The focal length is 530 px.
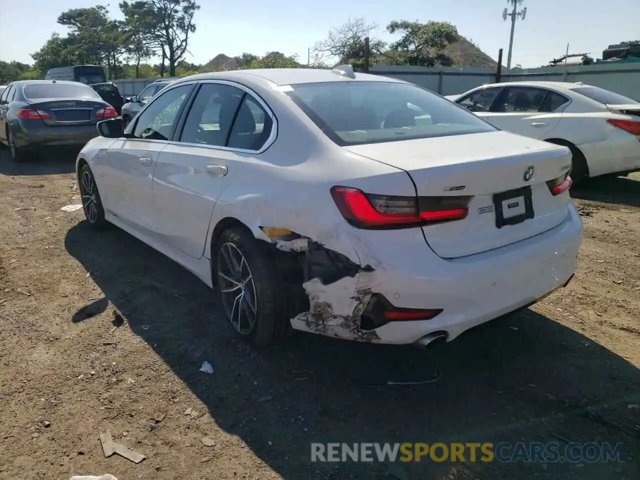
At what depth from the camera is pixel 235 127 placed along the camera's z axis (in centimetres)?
343

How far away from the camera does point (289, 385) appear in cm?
296

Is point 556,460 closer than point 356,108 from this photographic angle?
Yes

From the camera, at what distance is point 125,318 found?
12.4 feet

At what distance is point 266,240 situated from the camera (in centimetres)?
289

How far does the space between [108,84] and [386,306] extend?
2317 cm

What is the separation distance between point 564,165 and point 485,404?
1.42 m

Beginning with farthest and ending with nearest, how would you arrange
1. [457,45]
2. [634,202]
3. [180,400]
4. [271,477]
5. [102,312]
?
[457,45]
[634,202]
[102,312]
[180,400]
[271,477]

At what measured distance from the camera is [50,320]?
3.75 metres

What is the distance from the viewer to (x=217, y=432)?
2.60 meters

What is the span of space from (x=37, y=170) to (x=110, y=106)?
1.87 m

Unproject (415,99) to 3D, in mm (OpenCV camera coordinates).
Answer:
(653, -965, 3648)

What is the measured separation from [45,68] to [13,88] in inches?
2454

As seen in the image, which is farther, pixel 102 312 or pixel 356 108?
pixel 102 312

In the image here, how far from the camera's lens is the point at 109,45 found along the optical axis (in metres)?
56.3

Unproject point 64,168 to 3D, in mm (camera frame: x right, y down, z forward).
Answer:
(-4772, -1341, 9945)

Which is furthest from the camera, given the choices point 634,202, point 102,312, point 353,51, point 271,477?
point 353,51

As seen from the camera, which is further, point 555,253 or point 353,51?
point 353,51

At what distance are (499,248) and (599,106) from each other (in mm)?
5786

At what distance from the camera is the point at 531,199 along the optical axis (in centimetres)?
288

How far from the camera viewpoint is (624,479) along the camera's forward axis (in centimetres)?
226

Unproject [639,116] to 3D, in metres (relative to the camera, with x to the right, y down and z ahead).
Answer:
(4.21, -1.63, 7.01)

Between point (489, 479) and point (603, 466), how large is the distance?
528 mm
